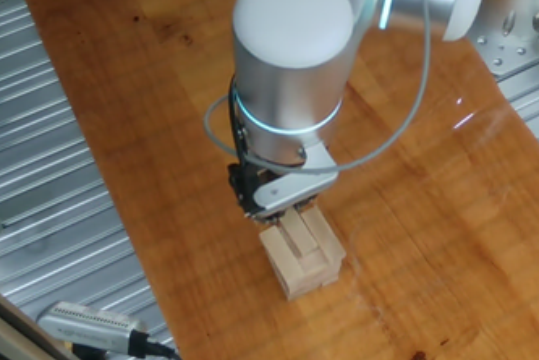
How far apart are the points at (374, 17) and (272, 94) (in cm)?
11.8
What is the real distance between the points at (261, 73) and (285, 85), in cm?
2.1
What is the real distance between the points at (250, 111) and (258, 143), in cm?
5.6
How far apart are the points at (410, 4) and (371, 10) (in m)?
0.043
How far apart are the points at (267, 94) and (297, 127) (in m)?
0.055
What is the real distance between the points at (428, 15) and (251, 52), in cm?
17.7
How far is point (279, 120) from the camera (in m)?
0.645
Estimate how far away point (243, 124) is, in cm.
69.4
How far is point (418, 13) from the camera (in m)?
0.659
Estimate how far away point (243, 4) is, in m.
0.544
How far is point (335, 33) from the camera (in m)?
0.549
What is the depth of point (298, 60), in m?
0.557
